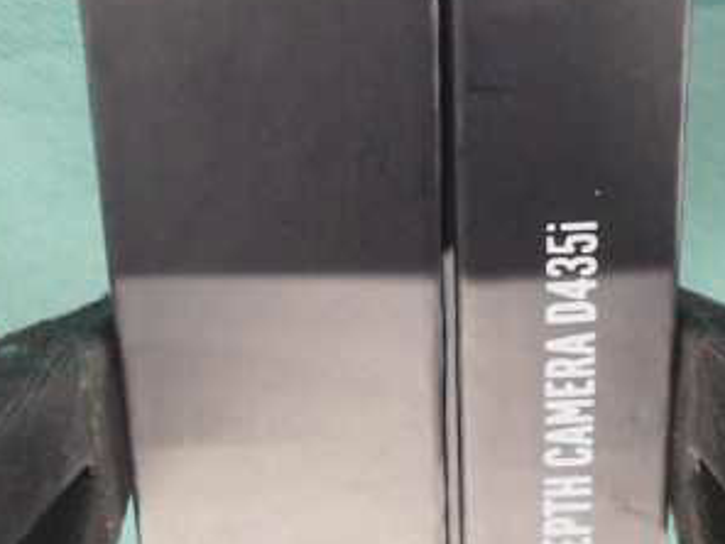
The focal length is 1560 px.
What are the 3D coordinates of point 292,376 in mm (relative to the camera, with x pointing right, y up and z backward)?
(-7, -10, -146)

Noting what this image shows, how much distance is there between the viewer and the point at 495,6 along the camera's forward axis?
13.5cm

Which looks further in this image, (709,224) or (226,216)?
(709,224)

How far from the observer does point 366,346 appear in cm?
14.5

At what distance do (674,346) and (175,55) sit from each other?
0.053m

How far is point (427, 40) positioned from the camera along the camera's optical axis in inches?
5.35

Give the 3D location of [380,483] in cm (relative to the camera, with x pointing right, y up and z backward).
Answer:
(0.2, -2.0, -14.9)

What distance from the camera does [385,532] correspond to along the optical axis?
151mm

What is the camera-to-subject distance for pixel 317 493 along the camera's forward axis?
15.0cm

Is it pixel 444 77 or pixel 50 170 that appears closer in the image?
pixel 444 77

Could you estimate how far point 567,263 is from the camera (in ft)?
0.467

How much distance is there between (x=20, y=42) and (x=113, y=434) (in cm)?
9.2

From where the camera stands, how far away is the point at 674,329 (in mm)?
146

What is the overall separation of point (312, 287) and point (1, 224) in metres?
0.105

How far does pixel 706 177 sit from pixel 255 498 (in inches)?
4.42

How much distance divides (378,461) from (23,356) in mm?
36

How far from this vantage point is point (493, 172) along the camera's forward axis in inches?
5.50

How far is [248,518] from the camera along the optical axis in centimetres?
15.1

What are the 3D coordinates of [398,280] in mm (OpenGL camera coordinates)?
(3, -1, -143)
